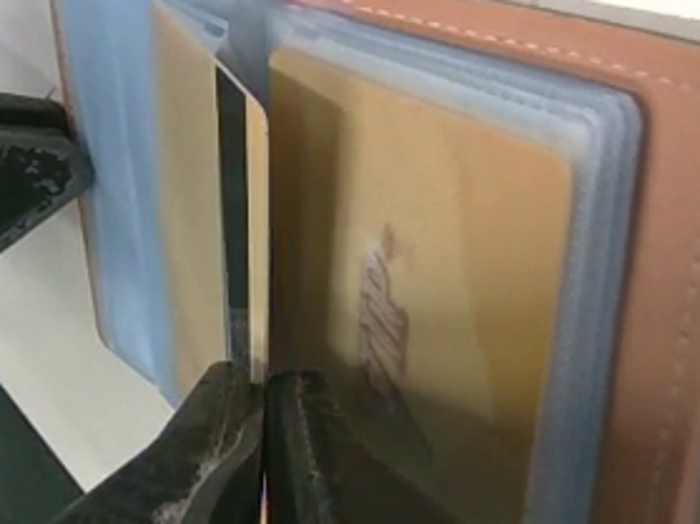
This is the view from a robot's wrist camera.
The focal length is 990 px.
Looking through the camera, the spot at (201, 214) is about 162 mm away.
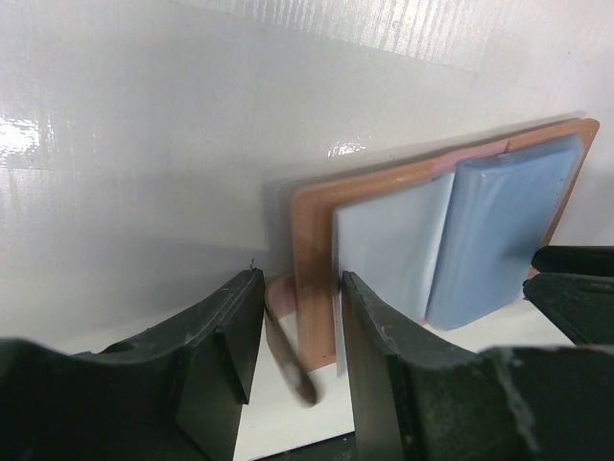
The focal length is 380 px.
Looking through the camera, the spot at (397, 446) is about 62 mm away.
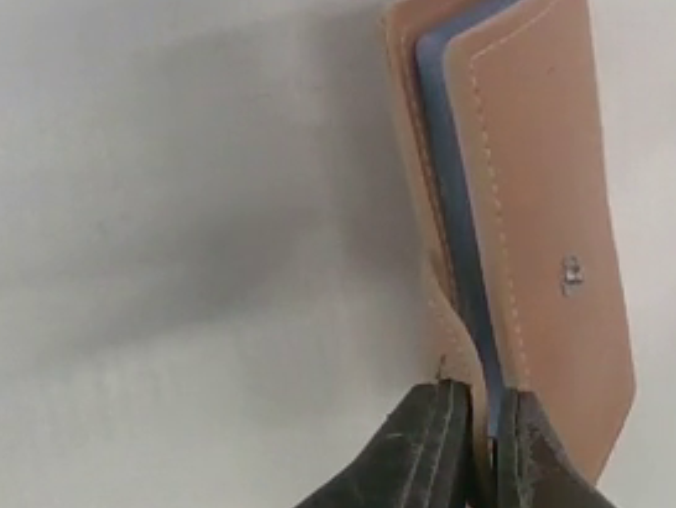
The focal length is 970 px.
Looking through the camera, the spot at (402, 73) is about 153 mm away.
